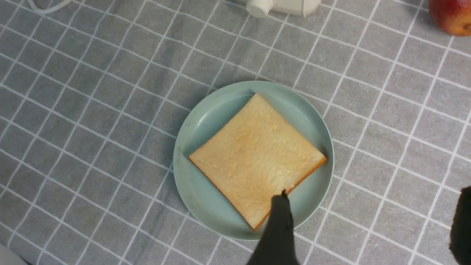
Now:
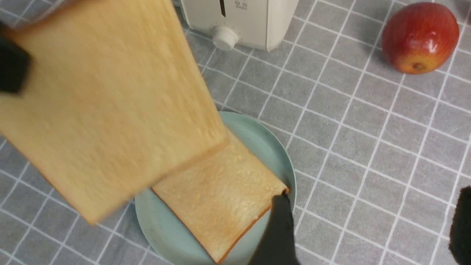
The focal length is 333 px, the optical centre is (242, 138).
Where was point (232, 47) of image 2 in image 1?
[266, 13]
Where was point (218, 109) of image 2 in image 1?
[252, 79]
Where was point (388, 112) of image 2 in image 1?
[433, 77]
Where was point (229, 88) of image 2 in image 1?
[263, 57]
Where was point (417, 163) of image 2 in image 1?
[465, 131]
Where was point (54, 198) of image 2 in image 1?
[97, 167]
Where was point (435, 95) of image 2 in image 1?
out of view
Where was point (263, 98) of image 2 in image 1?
[298, 66]
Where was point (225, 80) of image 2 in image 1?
[258, 49]
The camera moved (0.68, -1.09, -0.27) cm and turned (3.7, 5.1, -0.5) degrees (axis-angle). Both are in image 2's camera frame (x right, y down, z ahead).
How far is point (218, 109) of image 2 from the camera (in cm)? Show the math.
In image 1: (252, 79)
Lens distortion: small
Without the rotation = (252, 79) rotated by (-3.7, -5.1, 0.5) degrees = (223, 101)
Shift in y = 101 − 109 = -8 px, too small to triangulate
Estimated depth ≈ 43.2 cm
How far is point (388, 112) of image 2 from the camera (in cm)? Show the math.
In image 1: (433, 77)
Lens distortion: small
Without the rotation = (433, 77) rotated by (-3.7, -5.1, 0.5) degrees = (394, 103)
Shift in y = 103 − 112 = -9 px, too small to triangulate
Estimated depth ≈ 41.5 cm
